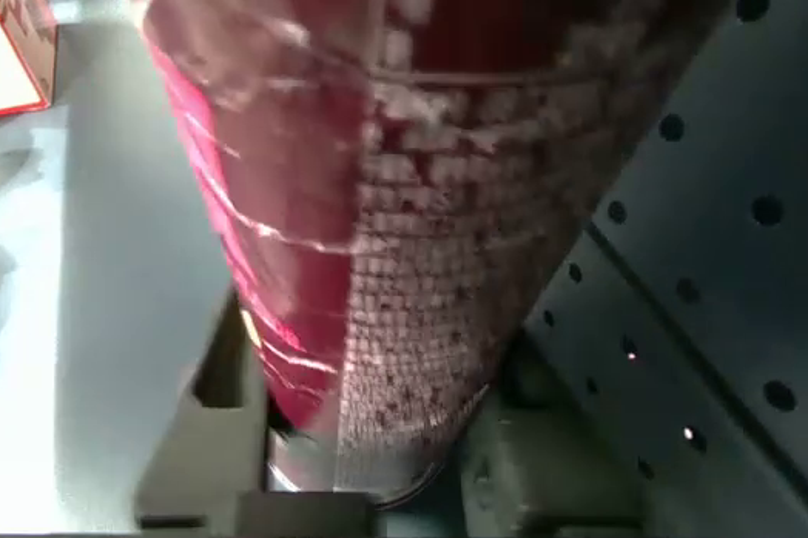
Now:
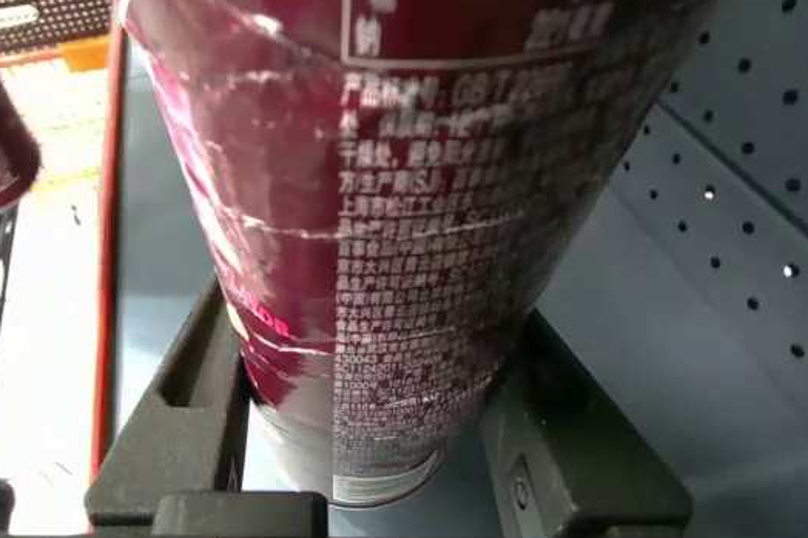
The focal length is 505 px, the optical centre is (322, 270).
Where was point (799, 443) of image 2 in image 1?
out of view
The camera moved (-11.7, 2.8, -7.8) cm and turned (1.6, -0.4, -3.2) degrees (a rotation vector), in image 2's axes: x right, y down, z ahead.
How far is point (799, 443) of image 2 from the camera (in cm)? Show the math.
Match in image 1: out of view, so can't triangulate
Depth ≈ 21.4 cm
